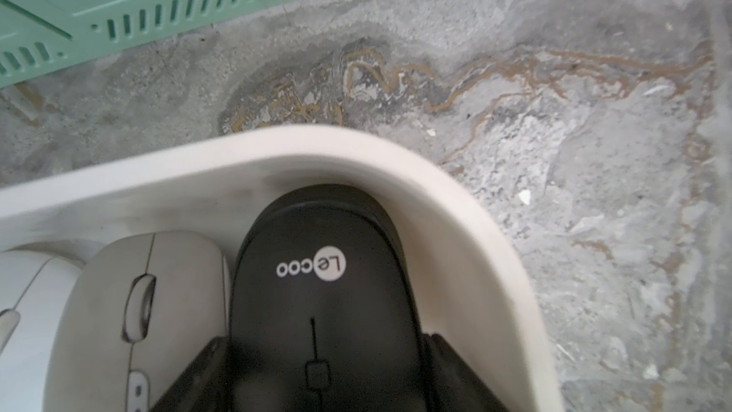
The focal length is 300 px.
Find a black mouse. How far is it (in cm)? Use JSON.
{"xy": [328, 356], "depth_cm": 7.8}
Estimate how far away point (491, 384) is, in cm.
7.3
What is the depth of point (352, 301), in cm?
8.2
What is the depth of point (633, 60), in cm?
11.8
